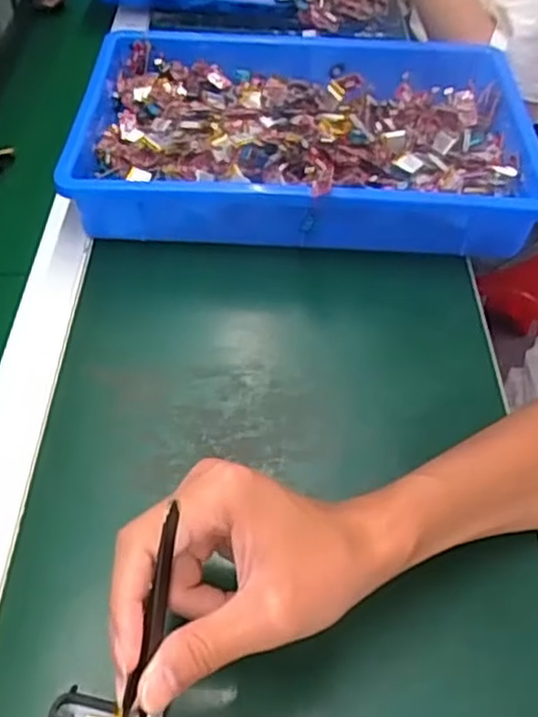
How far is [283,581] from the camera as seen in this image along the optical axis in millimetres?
307

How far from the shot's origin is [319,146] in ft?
1.812

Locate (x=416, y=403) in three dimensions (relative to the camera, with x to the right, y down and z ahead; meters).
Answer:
(0.098, 0.029, 0.485)

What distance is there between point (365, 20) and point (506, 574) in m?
0.642

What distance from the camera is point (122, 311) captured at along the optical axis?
1.715 feet

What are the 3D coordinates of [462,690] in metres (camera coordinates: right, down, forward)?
(0.096, 0.166, 0.373)

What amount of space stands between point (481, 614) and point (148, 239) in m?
0.354

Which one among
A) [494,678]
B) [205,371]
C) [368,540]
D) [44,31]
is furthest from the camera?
[44,31]

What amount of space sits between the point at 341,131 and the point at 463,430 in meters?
0.263

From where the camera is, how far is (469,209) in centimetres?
53.3

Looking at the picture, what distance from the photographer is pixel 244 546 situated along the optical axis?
0.315 meters

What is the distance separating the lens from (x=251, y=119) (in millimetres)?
585

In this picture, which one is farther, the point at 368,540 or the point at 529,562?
the point at 529,562

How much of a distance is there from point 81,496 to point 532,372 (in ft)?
2.180

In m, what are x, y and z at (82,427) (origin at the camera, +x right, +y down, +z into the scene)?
(-0.117, 0.044, 0.451)

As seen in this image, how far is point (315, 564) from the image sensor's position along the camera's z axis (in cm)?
31.9

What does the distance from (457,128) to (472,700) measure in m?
0.440

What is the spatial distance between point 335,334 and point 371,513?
0.644ft

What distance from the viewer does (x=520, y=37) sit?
28.11 inches

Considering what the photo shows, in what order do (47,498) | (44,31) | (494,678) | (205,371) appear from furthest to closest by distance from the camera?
1. (44,31)
2. (205,371)
3. (47,498)
4. (494,678)

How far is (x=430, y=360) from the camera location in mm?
511

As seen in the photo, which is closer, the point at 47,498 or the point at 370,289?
the point at 47,498
